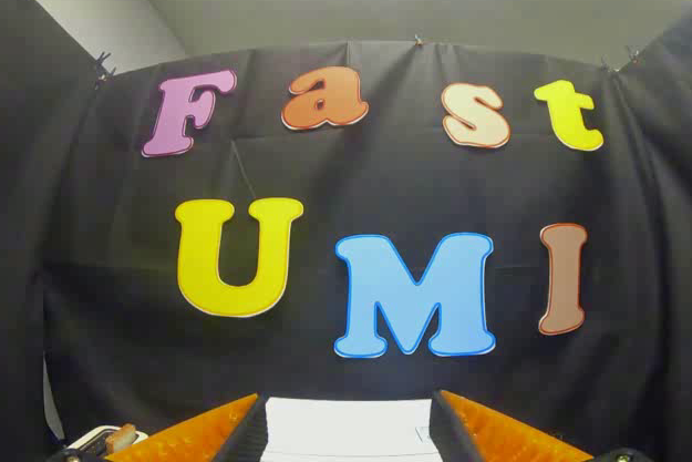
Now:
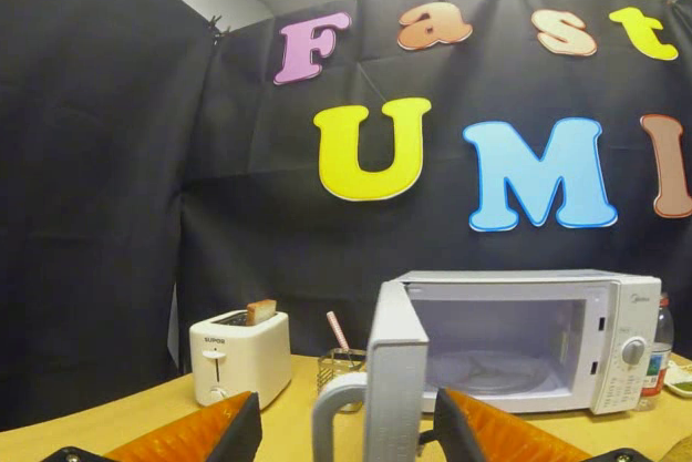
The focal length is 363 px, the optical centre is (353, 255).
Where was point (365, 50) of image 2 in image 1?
[245, 124]
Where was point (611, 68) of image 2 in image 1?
[520, 163]
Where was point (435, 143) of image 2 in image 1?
[305, 254]
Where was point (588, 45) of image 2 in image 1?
[499, 133]
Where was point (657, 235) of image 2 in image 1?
[536, 349]
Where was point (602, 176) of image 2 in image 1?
[485, 301]
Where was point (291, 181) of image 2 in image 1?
[150, 281]
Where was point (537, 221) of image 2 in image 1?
[407, 349]
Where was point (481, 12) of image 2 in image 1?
[385, 83]
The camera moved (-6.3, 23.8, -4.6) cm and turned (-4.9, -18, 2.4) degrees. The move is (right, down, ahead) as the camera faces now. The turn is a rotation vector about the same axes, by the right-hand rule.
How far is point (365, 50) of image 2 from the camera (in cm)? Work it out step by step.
In image 1: (245, 124)
Lens distortion: too large to triangulate
Depth by eye ≈ 91.8 cm
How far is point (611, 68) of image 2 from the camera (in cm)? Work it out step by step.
In image 1: (520, 163)
Lens distortion: too large to triangulate
Depth by eye ≈ 66.1 cm
